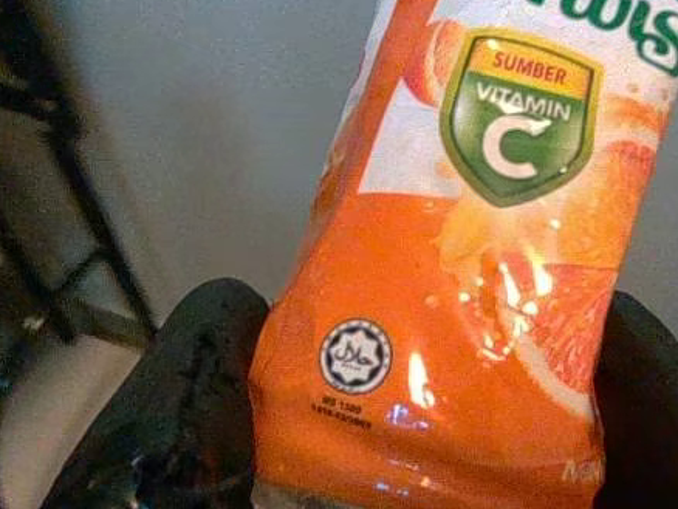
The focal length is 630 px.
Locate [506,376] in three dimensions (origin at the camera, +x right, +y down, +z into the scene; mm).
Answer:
(19, 14, 69)

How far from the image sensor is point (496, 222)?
0.238ft

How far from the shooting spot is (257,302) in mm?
90

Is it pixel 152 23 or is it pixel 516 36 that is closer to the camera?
pixel 516 36

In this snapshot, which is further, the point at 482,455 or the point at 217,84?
the point at 217,84

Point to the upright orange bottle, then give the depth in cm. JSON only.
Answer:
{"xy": [482, 245], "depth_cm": 7.2}

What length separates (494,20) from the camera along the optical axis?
77 millimetres

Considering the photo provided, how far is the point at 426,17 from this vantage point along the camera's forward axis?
82mm

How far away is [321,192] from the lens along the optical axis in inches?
3.49

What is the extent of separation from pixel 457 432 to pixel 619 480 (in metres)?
0.020

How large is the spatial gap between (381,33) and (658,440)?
62 millimetres

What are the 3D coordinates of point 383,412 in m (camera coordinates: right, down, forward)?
(0.005, 0.017, 0.069)

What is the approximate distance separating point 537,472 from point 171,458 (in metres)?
0.039

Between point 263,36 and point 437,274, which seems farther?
point 263,36

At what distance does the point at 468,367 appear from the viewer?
6.9 centimetres

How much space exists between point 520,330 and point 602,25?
3.9cm

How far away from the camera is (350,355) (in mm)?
71

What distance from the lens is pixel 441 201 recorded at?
0.074 meters
